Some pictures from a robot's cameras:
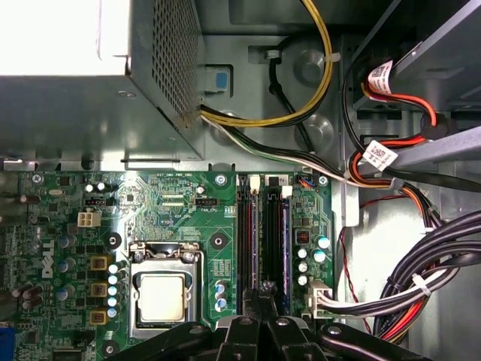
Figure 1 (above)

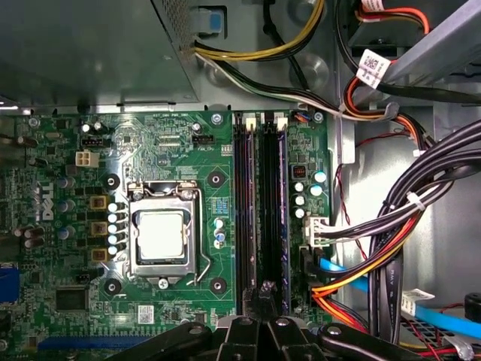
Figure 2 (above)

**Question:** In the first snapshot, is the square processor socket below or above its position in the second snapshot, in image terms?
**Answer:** below

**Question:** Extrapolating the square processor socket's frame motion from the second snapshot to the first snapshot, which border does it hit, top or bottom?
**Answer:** bottom

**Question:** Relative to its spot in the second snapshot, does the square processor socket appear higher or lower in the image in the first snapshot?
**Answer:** lower

